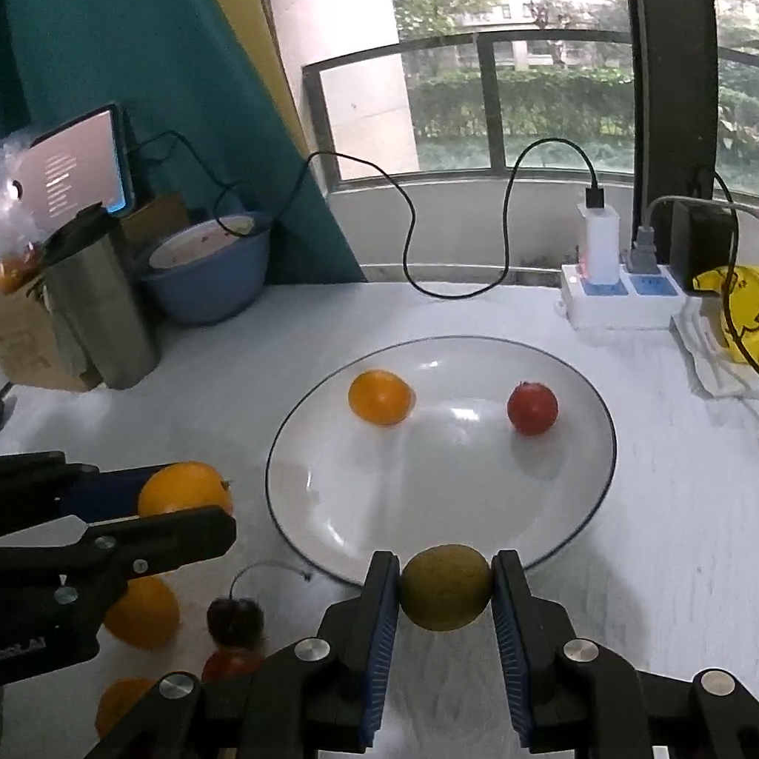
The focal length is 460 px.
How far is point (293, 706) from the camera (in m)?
0.063
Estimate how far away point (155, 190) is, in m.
0.436
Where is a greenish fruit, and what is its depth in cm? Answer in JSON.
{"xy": [446, 588], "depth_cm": 10.9}
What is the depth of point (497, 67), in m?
1.304
